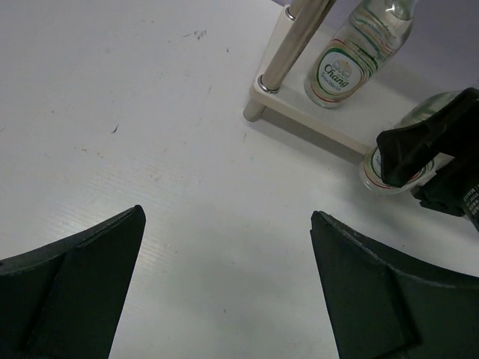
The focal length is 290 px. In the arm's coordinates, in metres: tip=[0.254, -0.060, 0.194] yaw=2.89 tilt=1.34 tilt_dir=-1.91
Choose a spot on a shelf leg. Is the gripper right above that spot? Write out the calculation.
Shelf leg: at (296, 41)
Going straight down, the gripper lands at: (173, 268)
Error right in the picture ~ 0.073 m
Error up in the picture ~ 0.192 m
Picture right, in the arm's axes = (cos(yaw), sin(yaw)) = (cos(2.89), sin(2.89)) = (-0.969, 0.249)
Picture up, in the arm's axes = (-sin(yaw), cos(yaw)) = (-0.249, -0.969)
Move = error right * picture right + error up * picture up = 0.073 * (-0.969, 0.249) + 0.192 * (-0.249, -0.969) = (-0.119, -0.168) m
Target = tip + move = (0.254, -0.060) + (-0.119, -0.168) = (0.135, -0.228) m
Distance to move = sqrt((-0.119)**2 + (-0.168)**2) = 0.206 m
Lined up (within 0.02 m)? 0.206 >= 0.02, so no
